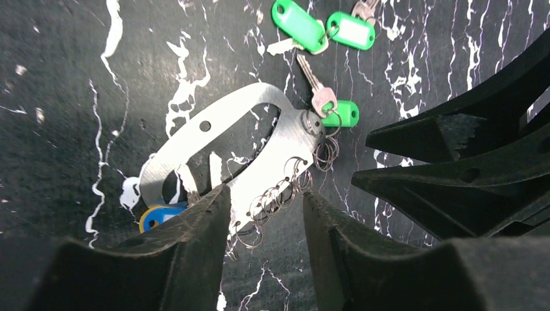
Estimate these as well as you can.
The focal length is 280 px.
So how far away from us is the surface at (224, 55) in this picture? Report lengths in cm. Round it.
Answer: 19 cm, roughly.
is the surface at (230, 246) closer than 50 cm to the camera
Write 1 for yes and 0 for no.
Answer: 1
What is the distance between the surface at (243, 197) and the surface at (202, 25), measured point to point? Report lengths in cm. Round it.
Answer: I'd say 12 cm.
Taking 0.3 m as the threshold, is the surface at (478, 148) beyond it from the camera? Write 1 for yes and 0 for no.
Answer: 0
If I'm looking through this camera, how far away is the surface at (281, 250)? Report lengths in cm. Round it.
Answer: The surface at (281, 250) sits about 23 cm away.
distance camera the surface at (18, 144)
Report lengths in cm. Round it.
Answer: That's 15 cm.
